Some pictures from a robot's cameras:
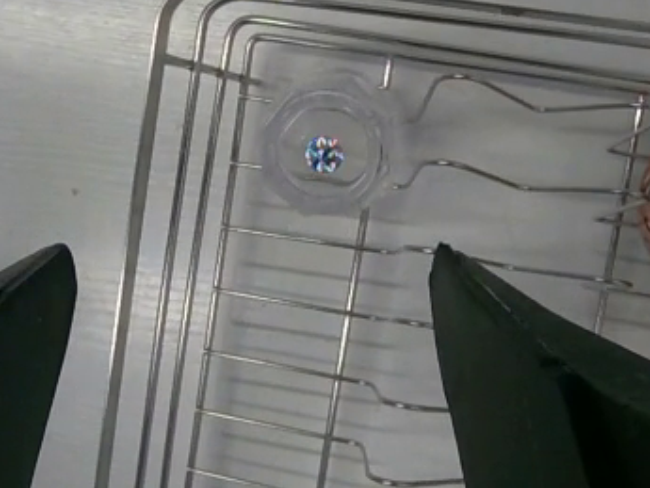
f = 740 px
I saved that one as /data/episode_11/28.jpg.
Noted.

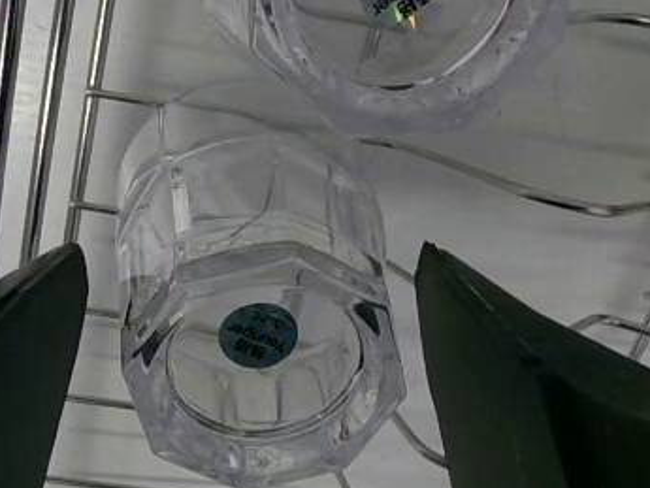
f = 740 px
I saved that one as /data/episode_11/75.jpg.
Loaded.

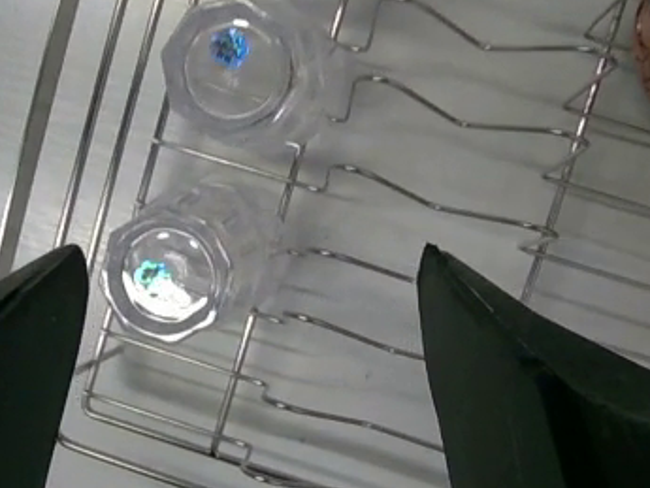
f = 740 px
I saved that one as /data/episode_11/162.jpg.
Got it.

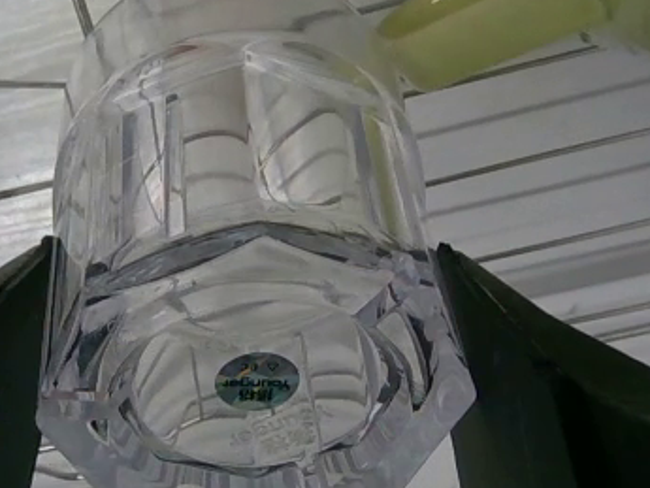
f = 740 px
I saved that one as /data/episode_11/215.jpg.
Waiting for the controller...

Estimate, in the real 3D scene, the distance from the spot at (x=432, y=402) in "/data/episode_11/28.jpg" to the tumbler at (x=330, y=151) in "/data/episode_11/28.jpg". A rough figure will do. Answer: About 167 millimetres.
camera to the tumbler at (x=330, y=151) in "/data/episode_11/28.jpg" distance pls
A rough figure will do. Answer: About 259 millimetres.
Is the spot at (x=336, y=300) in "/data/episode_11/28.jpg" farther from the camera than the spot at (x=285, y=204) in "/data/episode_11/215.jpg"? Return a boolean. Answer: True
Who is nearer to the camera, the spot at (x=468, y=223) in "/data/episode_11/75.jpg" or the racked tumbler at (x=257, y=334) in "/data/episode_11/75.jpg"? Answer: The racked tumbler at (x=257, y=334) in "/data/episode_11/75.jpg".
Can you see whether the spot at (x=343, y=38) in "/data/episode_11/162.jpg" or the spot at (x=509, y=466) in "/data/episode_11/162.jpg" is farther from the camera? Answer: The spot at (x=343, y=38) in "/data/episode_11/162.jpg".
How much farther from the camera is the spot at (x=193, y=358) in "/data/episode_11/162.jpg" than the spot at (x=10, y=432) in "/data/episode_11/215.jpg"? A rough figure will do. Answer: 243 millimetres.
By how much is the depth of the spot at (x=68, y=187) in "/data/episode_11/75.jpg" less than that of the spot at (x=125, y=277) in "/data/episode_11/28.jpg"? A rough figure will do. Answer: 168 millimetres.
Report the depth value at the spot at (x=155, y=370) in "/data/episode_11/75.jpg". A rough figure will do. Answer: About 122 millimetres.
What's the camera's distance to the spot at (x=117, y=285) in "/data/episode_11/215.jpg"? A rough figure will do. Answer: About 105 millimetres.
